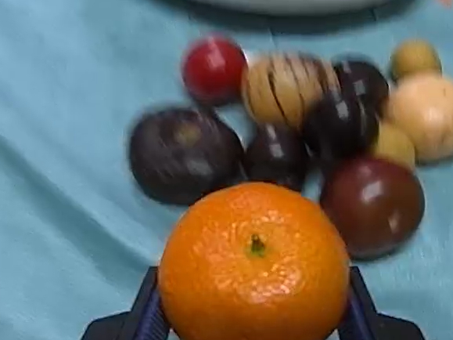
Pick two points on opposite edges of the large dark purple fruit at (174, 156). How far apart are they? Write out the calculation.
Real size ≈ 4.4 cm
Endpoints: (129, 156), (241, 156)
Size in pixels = 241 − 129 = 112 px
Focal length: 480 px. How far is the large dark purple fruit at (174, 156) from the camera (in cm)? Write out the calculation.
Distance from the camera = focal length × real size / size in pixels = 480 × 4.4 / 112 = 18.9 cm
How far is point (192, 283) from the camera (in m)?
0.099
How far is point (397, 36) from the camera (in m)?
0.270
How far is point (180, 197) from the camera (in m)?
0.183
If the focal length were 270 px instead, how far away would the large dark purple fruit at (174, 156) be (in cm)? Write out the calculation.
Distance from the camera = focal length × real size / size in pixels = 270 × 4.4 / 112 = 10.6 cm
